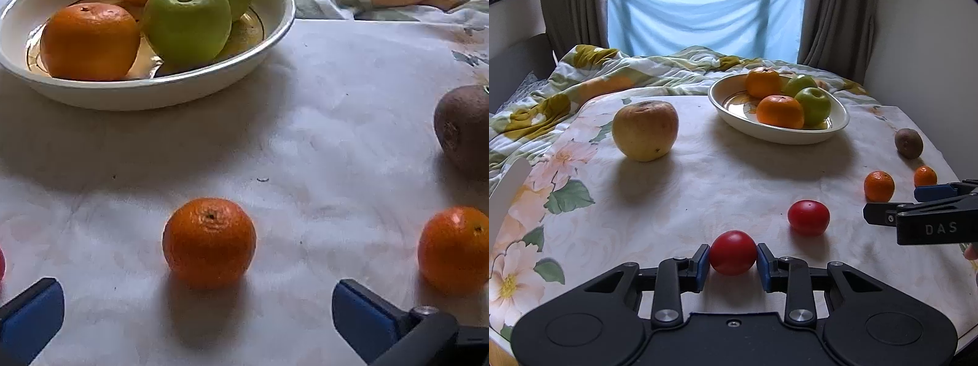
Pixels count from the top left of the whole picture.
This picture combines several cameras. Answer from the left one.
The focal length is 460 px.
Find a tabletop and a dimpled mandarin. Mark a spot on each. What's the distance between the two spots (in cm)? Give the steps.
Tabletop: pixel (312, 142), depth ≈ 23.3 cm
Dimpled mandarin: pixel (209, 241), depth ≈ 16.6 cm
Gap in the image plane ≈ 6.9 cm
Depth gap = 23.3 - 16.6 = 6.7 cm
Straight-line distance = √(gap in the image plane² + depth gap²) = √(6.9² + 6.7²) = 9.6 cm
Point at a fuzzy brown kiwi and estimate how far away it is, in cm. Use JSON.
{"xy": [482, 129], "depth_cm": 19.1}
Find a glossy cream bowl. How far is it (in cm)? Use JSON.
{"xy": [262, 44], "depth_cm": 23.6}
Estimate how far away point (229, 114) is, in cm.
24.9
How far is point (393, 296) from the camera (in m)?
0.171
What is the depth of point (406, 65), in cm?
27.9
